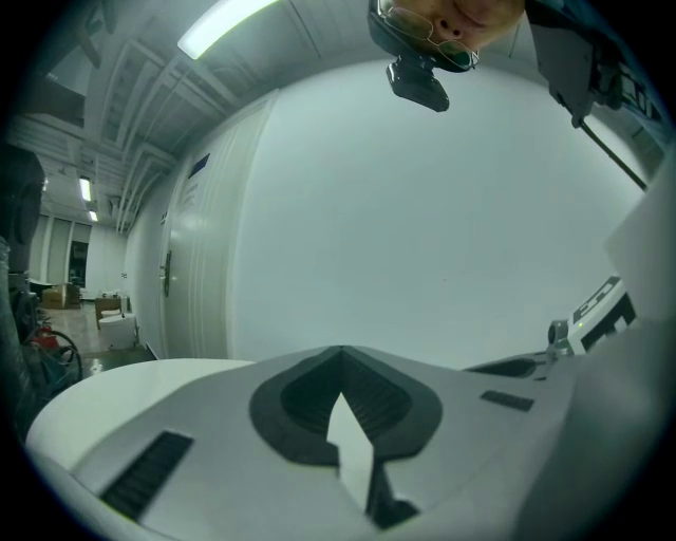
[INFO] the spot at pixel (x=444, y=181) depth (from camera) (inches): 12.6
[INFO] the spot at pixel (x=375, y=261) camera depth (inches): 14.2
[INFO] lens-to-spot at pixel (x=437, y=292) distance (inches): 12.5
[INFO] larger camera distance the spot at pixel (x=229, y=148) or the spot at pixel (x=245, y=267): spot at pixel (x=229, y=148)
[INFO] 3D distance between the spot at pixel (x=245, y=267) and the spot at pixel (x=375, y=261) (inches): 16.0
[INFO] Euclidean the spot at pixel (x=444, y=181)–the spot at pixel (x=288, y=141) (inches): 20.2
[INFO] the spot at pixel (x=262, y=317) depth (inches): 17.7
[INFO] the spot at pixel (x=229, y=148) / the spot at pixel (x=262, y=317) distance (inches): 31.4
